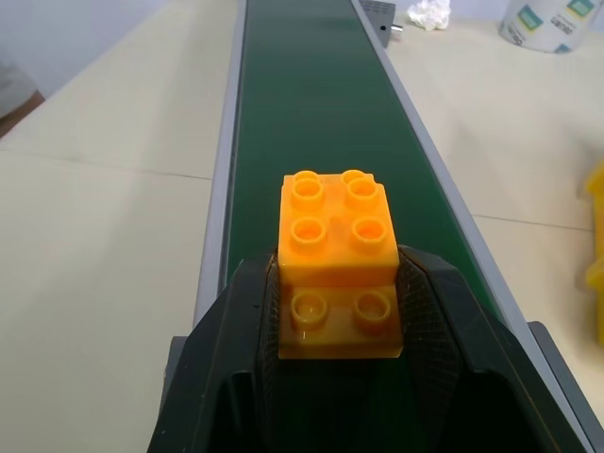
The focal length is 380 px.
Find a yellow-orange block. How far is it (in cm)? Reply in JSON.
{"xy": [335, 256], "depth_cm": 9.7}
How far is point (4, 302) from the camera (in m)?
0.178
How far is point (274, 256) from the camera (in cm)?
9.6
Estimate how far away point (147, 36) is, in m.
0.422
